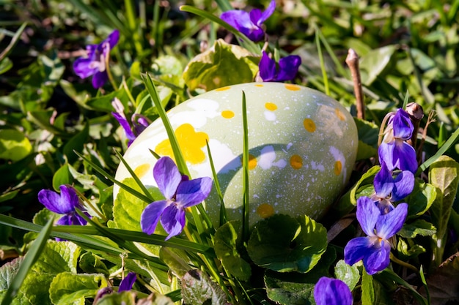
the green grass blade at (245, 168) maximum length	1.4 in
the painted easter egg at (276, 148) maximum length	2.2 in
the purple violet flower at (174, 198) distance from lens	7.2 in
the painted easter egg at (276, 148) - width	1.4 in
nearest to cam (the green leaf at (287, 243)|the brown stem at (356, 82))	The green leaf
